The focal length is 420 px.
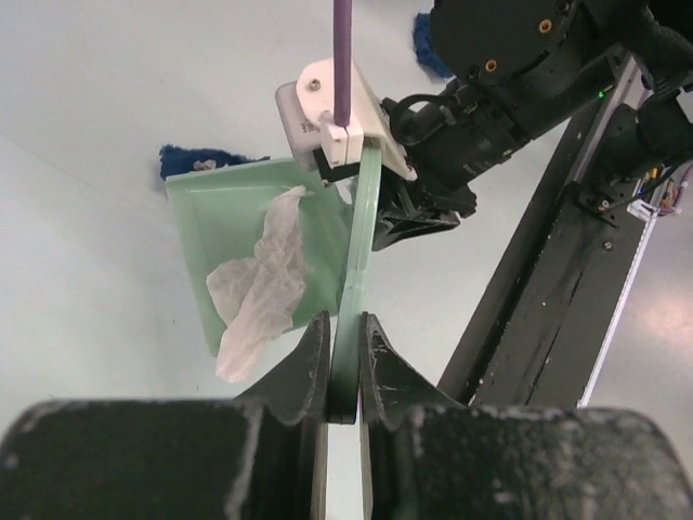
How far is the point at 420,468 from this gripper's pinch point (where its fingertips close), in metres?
0.115

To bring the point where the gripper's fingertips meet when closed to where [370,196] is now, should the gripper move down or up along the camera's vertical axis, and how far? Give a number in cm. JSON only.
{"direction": "up", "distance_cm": 4.6}

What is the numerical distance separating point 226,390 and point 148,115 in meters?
0.326

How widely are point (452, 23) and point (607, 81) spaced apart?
0.325 feet

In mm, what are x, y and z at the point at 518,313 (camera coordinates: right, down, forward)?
(203, 61, 510)

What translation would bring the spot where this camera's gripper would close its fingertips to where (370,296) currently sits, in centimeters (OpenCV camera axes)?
(2.5, 2.0, 33.3)

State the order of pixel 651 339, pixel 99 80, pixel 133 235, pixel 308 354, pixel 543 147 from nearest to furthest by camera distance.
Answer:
pixel 308 354 < pixel 133 235 < pixel 99 80 < pixel 651 339 < pixel 543 147

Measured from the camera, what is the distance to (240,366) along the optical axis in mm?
259

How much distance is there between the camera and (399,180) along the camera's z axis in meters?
0.248

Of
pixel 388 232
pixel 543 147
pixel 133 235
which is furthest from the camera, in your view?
pixel 543 147

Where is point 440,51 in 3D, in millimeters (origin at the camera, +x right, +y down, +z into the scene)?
(38, -89, 176)

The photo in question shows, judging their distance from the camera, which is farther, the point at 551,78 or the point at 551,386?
the point at 551,386

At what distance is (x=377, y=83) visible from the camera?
1.839 feet

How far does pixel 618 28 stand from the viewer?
176mm

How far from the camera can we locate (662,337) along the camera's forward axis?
53.9 cm

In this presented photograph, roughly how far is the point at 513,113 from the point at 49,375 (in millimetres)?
455

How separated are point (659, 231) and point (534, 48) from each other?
563mm

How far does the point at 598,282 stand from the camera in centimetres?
54.0

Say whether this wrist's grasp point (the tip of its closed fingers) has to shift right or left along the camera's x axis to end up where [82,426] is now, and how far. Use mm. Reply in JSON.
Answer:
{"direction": "left", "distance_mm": 20}

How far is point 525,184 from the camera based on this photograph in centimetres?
56.5

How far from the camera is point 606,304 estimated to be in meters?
0.533

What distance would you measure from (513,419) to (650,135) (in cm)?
60.2

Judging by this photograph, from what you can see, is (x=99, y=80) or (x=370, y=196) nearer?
(x=370, y=196)

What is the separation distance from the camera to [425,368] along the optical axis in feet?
1.553

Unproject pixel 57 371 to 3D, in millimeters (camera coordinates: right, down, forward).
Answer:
(-282, 104, 403)

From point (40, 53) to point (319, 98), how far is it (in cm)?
46.9

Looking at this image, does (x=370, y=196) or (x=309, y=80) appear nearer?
(x=370, y=196)
